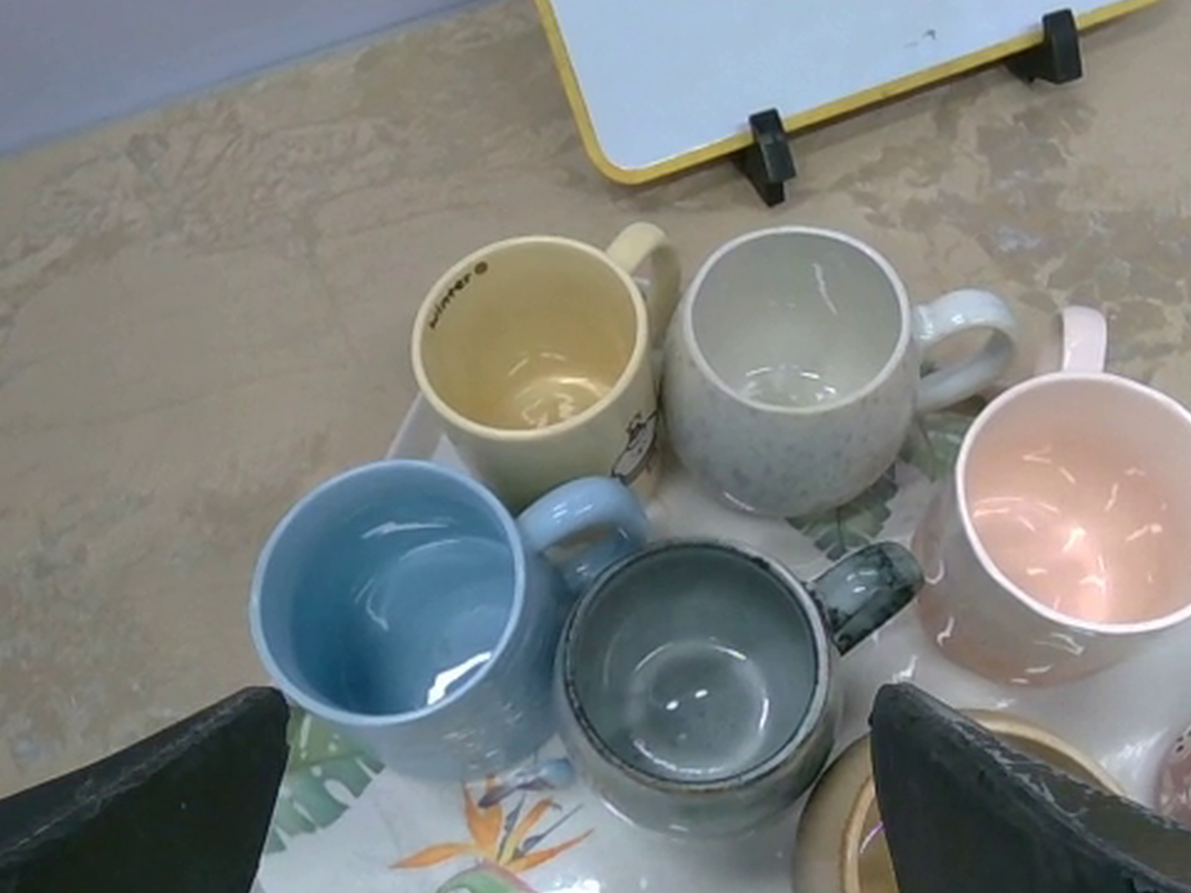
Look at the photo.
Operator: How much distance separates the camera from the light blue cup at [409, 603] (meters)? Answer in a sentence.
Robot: The depth of the light blue cup at [409, 603] is 0.38 m.
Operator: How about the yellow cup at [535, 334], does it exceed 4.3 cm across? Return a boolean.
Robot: True
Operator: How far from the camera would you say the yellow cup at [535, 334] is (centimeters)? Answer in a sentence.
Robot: The yellow cup at [535, 334] is at a depth of 37 cm.
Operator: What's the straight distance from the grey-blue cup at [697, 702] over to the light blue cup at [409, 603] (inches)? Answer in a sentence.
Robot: The direct distance between the grey-blue cup at [697, 702] and the light blue cup at [409, 603] works out to 5 in.
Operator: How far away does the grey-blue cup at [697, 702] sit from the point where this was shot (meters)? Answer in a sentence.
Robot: The camera sees the grey-blue cup at [697, 702] at a depth of 0.36 m.
